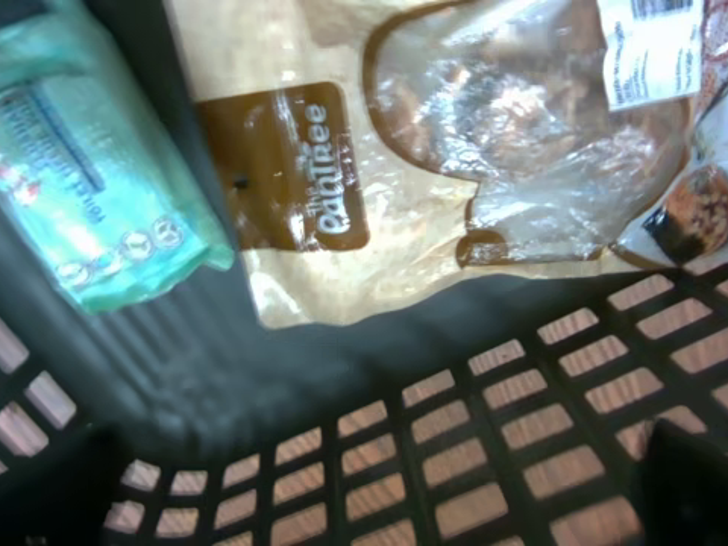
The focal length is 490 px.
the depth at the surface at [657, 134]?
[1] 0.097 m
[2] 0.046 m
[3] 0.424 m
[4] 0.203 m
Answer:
[4]
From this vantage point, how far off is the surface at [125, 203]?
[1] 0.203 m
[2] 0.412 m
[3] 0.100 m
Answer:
[1]
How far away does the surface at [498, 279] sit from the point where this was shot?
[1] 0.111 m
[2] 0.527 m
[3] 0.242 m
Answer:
[3]
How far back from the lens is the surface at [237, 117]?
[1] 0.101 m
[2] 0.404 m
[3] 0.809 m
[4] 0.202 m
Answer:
[4]
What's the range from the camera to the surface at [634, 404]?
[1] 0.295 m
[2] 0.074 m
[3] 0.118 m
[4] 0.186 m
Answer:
[4]
